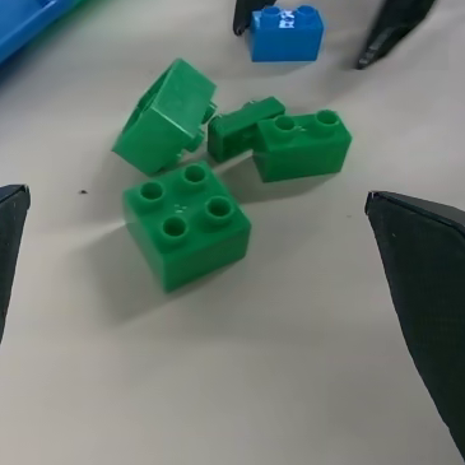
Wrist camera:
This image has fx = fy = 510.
Once the picture is given a quarter turn to the left, is the small green block located at (186,223) positioned lower or higher than the square block located at (306,145)?
Answer: lower
If this photo were rotated 90 degrees clockwise, would the square block located at (306,145) be above or below the small green block located at (186,223)?
Answer: below
